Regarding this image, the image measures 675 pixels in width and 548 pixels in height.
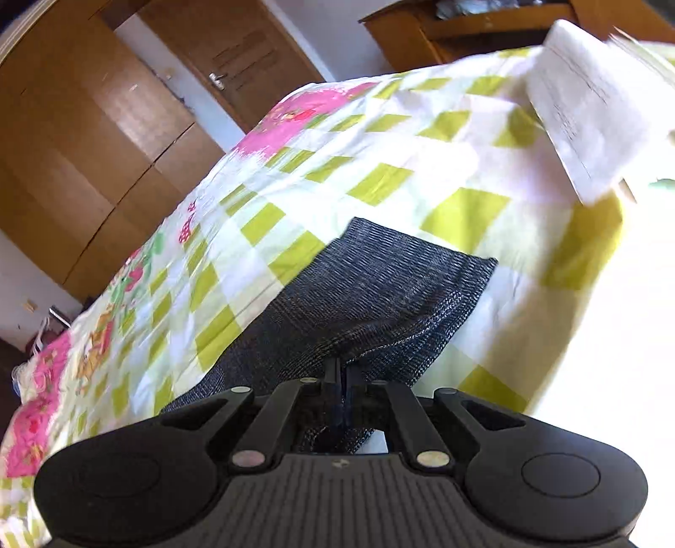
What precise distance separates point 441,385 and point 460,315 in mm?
37

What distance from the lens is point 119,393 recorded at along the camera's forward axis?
1.231ft

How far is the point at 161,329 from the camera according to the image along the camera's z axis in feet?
1.312

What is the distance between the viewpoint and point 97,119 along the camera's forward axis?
1.431 m

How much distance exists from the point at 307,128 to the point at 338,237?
428mm

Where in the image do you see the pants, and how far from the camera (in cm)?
[371, 295], 18.6 cm

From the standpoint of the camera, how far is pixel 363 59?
6.400 ft

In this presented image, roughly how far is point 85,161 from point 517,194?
8.174ft

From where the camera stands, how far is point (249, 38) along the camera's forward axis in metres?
2.045

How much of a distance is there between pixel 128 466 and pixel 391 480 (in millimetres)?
53

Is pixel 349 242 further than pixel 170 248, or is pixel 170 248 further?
pixel 170 248

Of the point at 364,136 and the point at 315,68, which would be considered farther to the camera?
the point at 315,68

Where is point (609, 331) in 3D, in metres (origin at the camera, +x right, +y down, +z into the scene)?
(0.125, 0.018, 0.106)

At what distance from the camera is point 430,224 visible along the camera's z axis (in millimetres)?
225

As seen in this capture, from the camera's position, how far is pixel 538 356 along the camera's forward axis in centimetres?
12.5

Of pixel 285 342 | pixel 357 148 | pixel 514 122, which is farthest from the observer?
pixel 357 148

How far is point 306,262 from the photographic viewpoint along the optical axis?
27.9 centimetres

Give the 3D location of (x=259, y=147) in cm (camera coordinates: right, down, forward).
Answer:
(-20.7, -36.5, 71.9)
